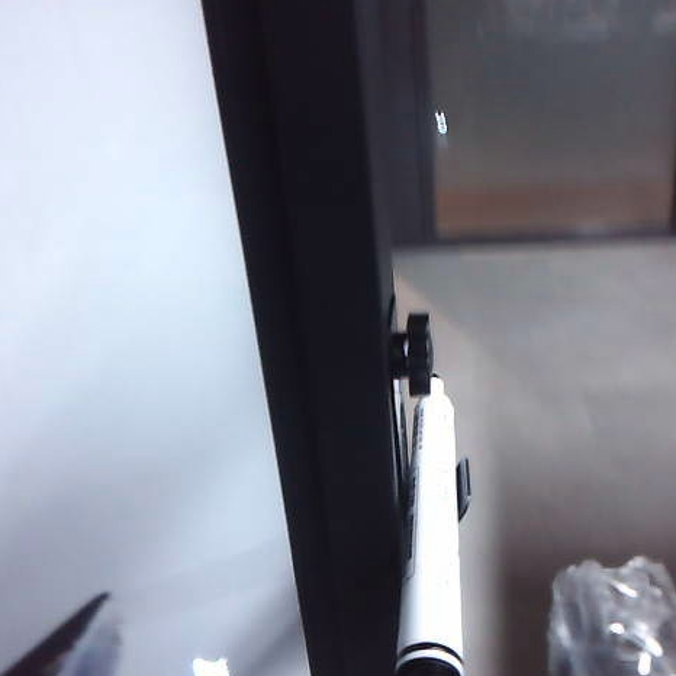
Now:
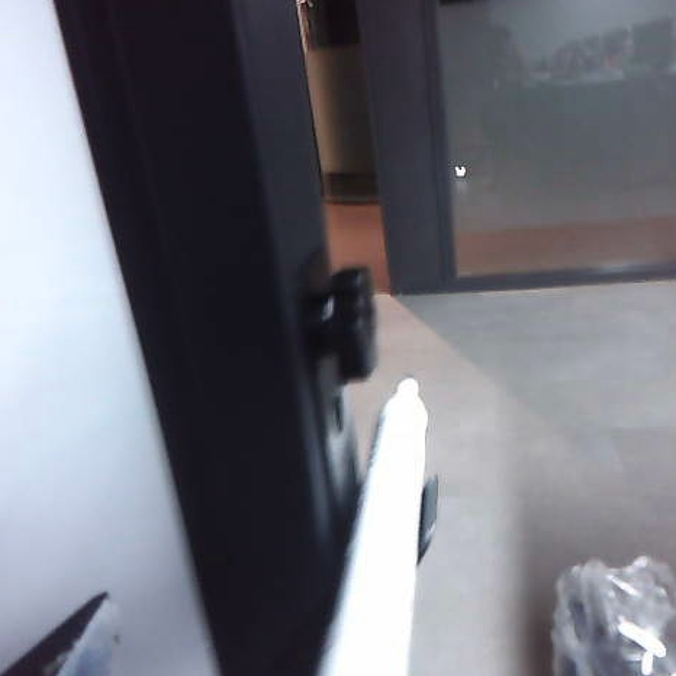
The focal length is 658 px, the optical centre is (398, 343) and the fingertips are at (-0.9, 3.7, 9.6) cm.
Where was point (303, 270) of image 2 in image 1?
[392, 320]
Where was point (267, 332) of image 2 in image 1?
[366, 365]
